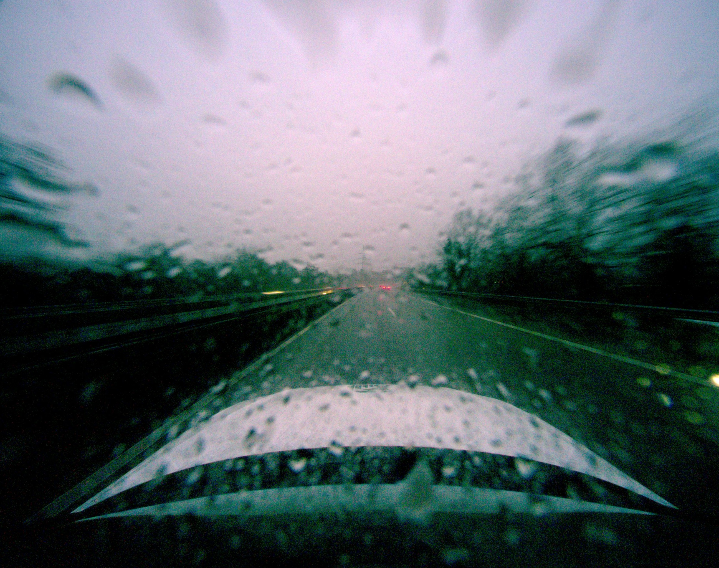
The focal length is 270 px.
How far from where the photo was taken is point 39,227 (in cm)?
1708

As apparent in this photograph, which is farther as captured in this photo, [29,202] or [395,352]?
[29,202]

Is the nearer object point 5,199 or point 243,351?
point 243,351

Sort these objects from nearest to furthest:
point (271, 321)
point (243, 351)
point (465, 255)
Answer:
point (243, 351), point (271, 321), point (465, 255)

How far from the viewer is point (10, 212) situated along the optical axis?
1480 centimetres

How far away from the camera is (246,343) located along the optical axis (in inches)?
276

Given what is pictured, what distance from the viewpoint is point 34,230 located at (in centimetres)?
1691

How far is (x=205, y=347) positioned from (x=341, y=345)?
3.58 meters

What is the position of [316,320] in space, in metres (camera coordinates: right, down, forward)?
(-2.07, 1.64, 11.64)

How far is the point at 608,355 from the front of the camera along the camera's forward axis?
573 cm

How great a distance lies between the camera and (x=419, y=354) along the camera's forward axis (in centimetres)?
590

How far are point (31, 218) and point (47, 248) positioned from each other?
1917 mm

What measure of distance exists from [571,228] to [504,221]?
634 centimetres

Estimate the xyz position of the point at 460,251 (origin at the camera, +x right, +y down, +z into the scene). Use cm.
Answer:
(1421, -458, 3981)

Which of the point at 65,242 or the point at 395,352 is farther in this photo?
the point at 65,242

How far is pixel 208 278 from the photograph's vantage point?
35.9 m

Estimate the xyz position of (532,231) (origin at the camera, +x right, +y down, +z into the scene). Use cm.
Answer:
(1287, -384, 2065)

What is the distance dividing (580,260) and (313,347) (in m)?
20.5

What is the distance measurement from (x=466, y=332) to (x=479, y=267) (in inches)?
1194

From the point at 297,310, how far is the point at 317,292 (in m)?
5.46

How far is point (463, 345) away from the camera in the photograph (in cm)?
659

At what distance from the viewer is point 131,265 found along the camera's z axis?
26.9 meters

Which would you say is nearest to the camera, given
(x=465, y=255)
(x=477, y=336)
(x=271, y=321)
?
(x=477, y=336)
